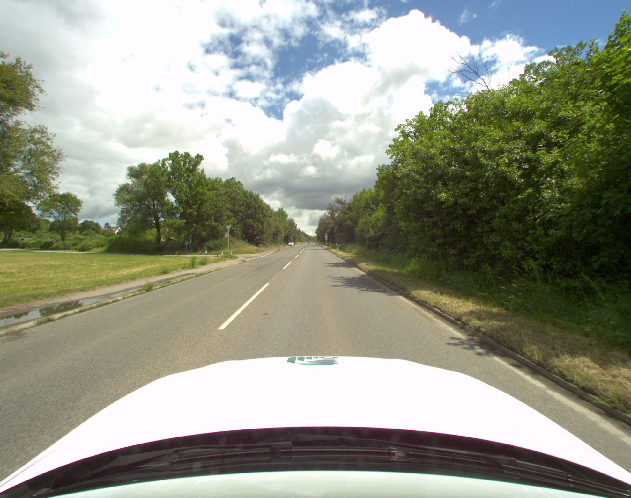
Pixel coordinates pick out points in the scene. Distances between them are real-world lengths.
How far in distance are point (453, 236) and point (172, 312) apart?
8727 mm

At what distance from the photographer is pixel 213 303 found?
7.90 metres

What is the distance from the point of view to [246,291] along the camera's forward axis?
9778 mm

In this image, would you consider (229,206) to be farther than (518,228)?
Yes

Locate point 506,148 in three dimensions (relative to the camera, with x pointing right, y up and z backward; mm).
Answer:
(5146, 2686, -8444)

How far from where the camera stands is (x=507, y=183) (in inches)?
335

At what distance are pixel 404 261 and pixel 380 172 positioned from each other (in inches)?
287

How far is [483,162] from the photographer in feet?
28.0

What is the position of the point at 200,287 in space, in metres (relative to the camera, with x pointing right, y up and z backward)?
(-4.33, -1.40, -11.51)

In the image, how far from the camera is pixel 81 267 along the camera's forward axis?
26051 millimetres

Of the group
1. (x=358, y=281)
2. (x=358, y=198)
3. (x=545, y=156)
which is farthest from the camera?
(x=358, y=198)

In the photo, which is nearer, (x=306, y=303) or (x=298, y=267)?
(x=306, y=303)

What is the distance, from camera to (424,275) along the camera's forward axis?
12796mm

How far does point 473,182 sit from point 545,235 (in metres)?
2.51

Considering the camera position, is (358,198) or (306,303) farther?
(358,198)

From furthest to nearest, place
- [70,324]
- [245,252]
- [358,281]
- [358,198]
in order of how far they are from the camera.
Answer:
[358,198] → [245,252] → [358,281] → [70,324]

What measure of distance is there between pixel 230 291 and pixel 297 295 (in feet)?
8.26

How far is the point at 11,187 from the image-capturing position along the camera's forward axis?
27.2 ft

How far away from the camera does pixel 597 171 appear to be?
5978 mm

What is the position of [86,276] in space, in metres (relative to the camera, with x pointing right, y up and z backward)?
(-14.57, -1.72, -19.37)

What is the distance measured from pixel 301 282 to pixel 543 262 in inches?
292

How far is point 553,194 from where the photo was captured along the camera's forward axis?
6.89m

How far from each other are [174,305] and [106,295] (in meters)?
4.13
